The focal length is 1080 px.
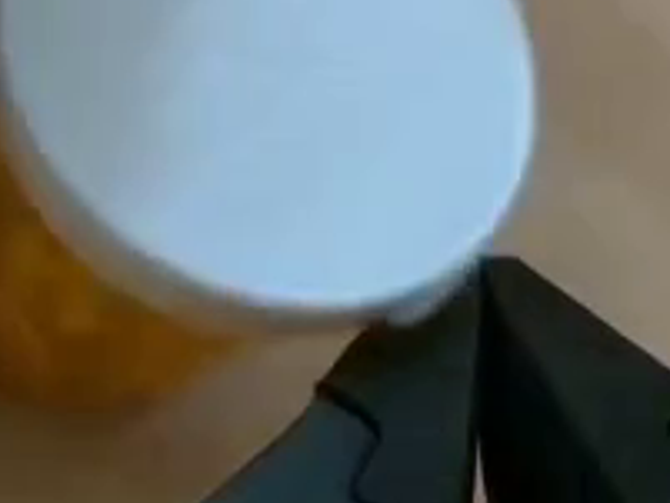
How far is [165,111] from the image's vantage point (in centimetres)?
7.8

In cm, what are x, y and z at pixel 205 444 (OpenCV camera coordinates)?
(-1.7, 2.5, 15.0)

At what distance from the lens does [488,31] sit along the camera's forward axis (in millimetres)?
91

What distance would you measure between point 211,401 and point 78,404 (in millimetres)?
19

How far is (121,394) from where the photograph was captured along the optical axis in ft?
0.454

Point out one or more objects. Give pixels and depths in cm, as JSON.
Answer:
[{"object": "white-capped orange bottle", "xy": [221, 114], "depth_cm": 7.9}]

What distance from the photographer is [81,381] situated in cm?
13.4

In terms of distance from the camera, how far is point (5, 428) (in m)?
0.138

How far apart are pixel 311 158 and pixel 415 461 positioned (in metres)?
0.025

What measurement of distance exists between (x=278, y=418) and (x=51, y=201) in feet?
0.277

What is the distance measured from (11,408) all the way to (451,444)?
0.085 m

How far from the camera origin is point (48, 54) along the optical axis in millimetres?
76

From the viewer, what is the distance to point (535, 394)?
0.264 feet

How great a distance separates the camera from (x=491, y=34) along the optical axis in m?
0.091

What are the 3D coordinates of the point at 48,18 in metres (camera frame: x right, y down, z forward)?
(-0.020, -0.017, 0.076)
